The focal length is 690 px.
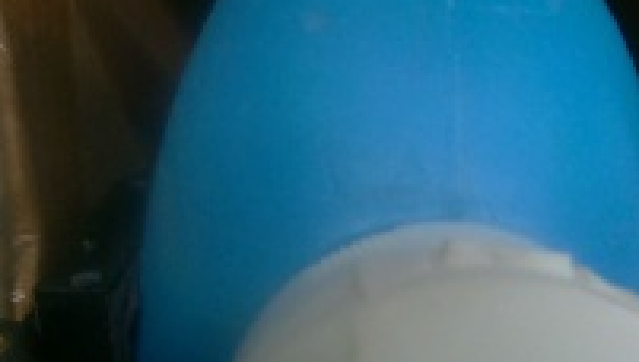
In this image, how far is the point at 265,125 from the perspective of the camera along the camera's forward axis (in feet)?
0.233

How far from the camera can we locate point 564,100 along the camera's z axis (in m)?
0.072

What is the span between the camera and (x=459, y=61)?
7.1 centimetres

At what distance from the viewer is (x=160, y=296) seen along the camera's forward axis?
75mm

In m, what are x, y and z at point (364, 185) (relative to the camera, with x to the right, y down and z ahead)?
(0.004, 0.000, 0.067)

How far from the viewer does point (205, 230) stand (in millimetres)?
72

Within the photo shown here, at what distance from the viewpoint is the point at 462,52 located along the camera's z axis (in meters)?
0.071

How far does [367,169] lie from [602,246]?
0.026 m

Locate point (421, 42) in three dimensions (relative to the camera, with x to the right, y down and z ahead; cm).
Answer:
(1.0, -1.4, 7.1)

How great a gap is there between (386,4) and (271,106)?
0.016 metres

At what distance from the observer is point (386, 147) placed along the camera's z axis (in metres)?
0.068

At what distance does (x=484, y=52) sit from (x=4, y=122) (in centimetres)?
5.3

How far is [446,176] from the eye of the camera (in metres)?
0.068

